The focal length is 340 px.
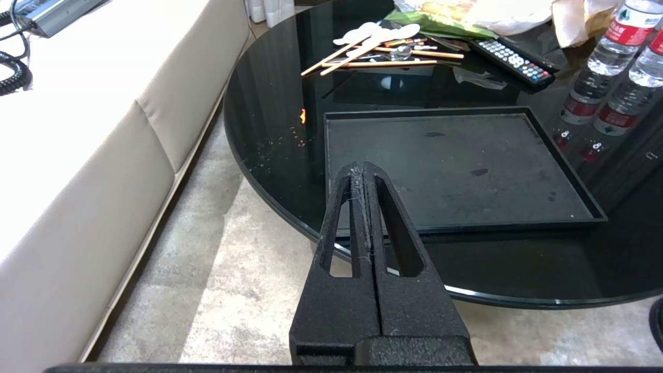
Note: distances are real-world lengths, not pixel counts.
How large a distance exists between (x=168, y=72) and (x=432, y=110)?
634mm

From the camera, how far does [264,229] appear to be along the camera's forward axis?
3.094ft

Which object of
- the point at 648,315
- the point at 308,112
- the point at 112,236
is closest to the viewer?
the point at 308,112

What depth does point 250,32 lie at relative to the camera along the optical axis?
4.795 ft

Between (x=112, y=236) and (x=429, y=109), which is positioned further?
(x=112, y=236)

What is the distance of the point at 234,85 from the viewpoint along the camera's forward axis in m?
0.651

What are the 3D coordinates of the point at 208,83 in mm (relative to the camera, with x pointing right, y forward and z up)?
(-400, 1047, 341)

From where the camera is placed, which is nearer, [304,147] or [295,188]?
[295,188]

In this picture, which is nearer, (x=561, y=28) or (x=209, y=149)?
(x=561, y=28)

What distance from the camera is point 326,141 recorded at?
0.541 meters

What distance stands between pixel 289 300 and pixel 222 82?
0.803 metres

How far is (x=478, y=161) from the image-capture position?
1.664ft

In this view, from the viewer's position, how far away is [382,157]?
0.516 m

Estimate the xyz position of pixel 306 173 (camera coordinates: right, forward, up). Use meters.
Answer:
(-0.042, 0.495, 0.027)

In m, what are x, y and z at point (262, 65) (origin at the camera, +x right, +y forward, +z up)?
(-0.154, 0.703, 0.267)

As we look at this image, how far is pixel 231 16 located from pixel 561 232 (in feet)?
3.976

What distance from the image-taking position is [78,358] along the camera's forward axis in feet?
2.000

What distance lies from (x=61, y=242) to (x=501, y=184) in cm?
69.3

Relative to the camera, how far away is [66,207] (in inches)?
21.30

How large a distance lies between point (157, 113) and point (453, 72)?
2.175 ft

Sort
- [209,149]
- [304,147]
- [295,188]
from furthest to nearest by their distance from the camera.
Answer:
[209,149]
[304,147]
[295,188]

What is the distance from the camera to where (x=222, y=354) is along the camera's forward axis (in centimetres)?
73.3

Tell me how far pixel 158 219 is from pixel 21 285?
34.5cm
